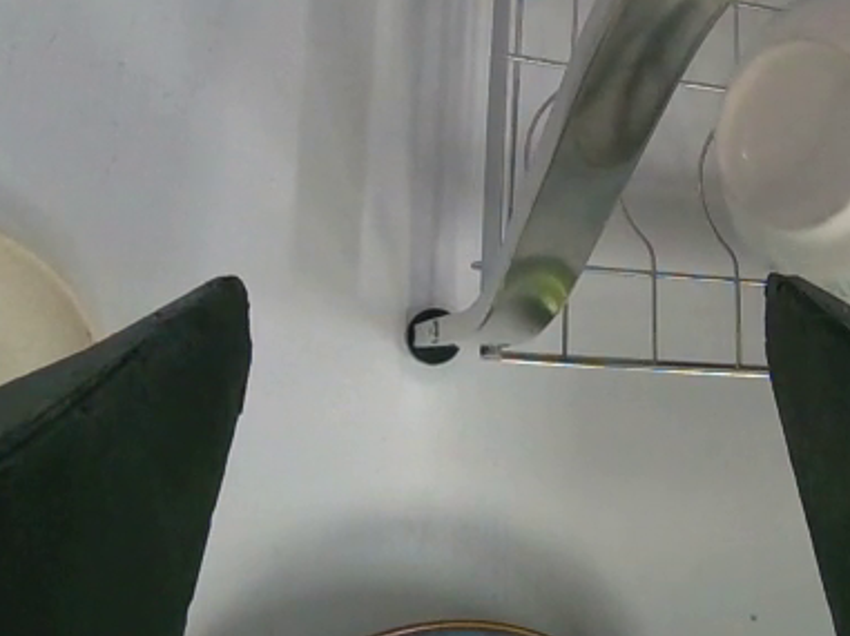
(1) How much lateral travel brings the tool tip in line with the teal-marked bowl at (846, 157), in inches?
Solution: About 3.3 inches right.
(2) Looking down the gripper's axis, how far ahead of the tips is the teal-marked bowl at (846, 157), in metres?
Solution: 0.061 metres along the approach axis.
